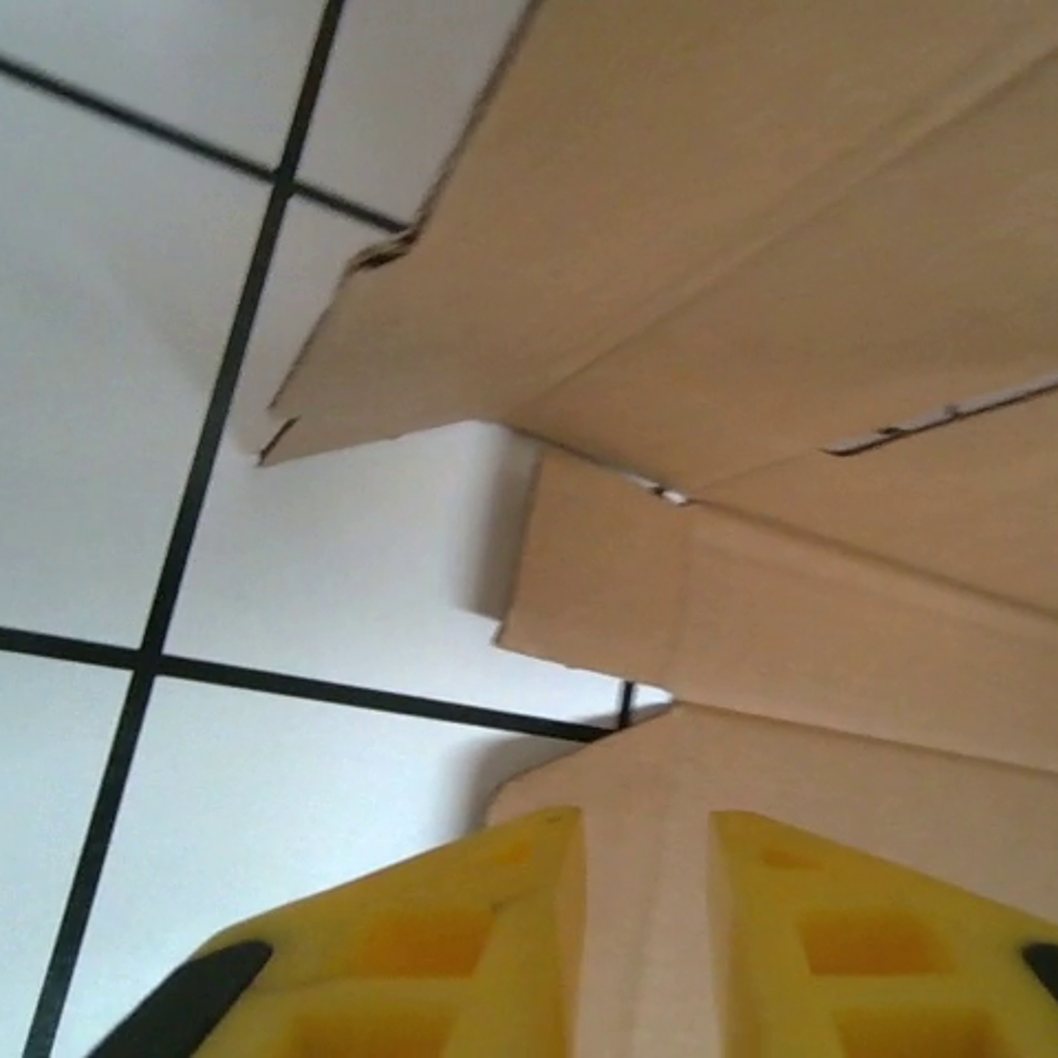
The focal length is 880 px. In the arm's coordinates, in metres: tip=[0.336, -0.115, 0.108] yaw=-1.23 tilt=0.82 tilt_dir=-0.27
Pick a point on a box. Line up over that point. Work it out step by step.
Box: pixel (942, 292)
Where the gripper would land: (391, 776)
Gap right in the image ~ 0.038 m
Gap up in the image ~ 0.068 m
Image right, in the arm's axes = (cos(yaw), sin(yaw)) = (cos(-1.23), sin(-1.23)) = (0.334, -0.942)
Image up, in the arm's axes = (-sin(yaw), cos(yaw)) = (0.942, 0.334)
Move = gap right * image right + gap up * image up = 0.038 * (0.334, -0.942) + 0.068 * (0.942, 0.334) = (0.077, -0.013) m
Target = tip + move = (0.336, -0.115) + (0.077, -0.013) = (0.413, -0.128) m
Length of the move = sqrt(0.077**2 + (-0.013)**2) = 0.078 m
Already lined up (within 0.02 m)? 0.078 >= 0.02, so no
